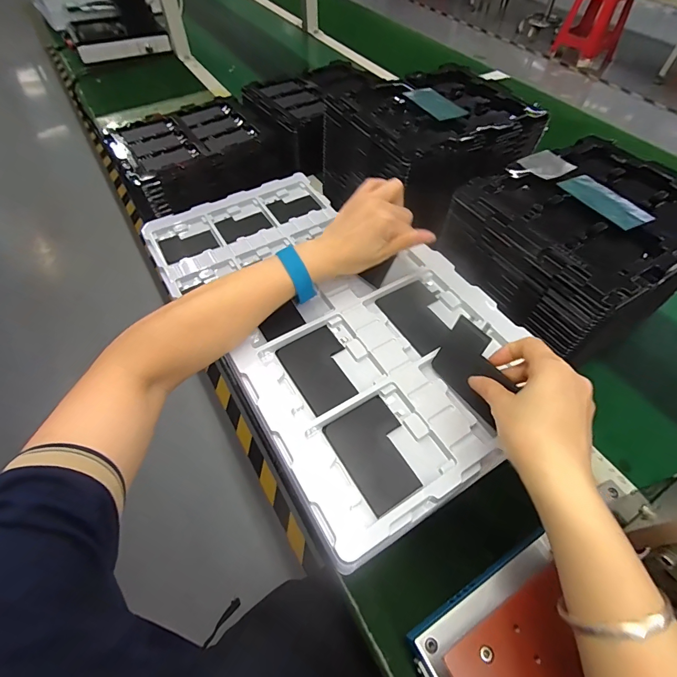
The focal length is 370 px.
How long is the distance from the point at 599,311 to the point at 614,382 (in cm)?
21.7

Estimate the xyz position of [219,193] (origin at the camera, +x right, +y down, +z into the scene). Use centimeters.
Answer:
(-22.0, -26.9, 69.1)

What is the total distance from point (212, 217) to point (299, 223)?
15.8 cm

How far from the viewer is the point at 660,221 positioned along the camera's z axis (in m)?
0.415

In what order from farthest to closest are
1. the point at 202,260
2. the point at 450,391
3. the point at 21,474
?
1. the point at 202,260
2. the point at 450,391
3. the point at 21,474

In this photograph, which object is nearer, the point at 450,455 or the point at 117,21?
the point at 450,455

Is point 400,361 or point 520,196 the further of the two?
point 520,196

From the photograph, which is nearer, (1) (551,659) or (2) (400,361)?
(1) (551,659)

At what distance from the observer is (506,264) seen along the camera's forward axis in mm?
423

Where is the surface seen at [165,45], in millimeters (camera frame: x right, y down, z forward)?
(-509, -862, 1101)

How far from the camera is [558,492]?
0.730 ft

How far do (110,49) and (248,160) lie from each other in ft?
2.428

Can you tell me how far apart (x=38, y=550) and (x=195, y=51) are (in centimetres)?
140.1

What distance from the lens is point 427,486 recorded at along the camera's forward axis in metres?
0.309

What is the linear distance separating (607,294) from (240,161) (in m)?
0.626

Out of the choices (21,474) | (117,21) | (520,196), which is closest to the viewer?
(21,474)

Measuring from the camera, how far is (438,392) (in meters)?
0.357

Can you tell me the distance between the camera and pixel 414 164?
19.28 inches

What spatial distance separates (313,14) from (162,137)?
878mm

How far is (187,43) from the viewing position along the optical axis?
1107 millimetres

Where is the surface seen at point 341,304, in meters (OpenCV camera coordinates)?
(0.004, -0.039, 0.420)

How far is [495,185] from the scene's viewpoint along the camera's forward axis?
0.449m

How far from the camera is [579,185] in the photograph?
17.85 inches
